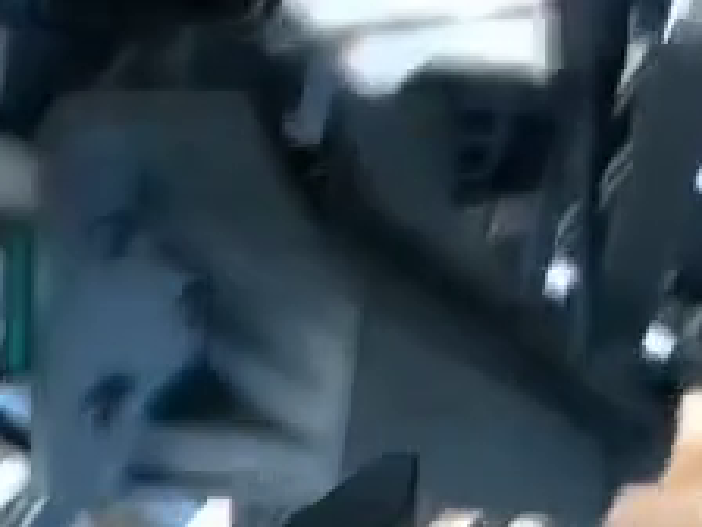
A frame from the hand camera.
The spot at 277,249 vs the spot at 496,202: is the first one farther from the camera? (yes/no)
no
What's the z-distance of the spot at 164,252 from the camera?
~13.8 cm
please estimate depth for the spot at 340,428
~12.8 cm
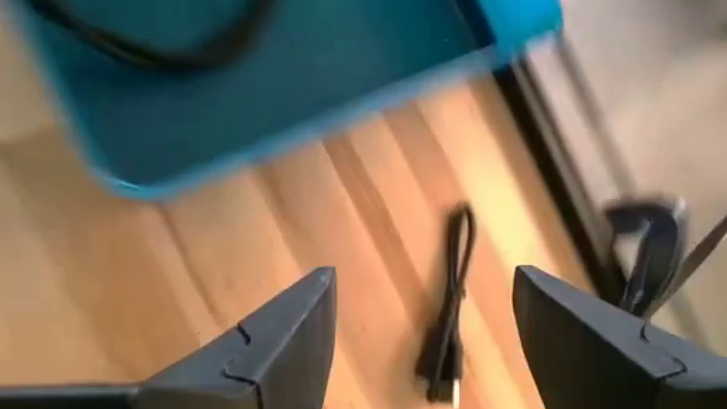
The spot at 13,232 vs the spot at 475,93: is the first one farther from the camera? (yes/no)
no
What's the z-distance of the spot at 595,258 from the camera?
~31.7 cm
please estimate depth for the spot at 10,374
~18.3 cm
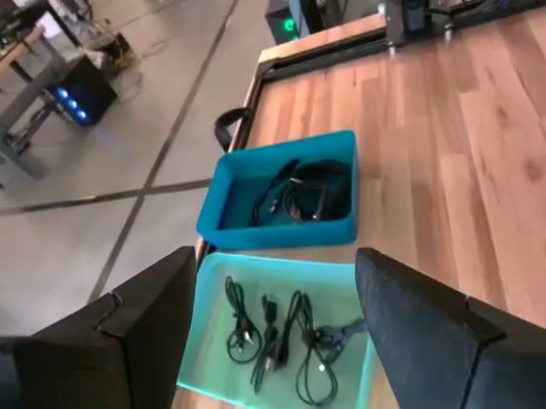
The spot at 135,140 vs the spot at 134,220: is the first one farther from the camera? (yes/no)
yes
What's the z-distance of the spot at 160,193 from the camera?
~235.1 cm
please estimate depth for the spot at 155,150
~274.4 cm
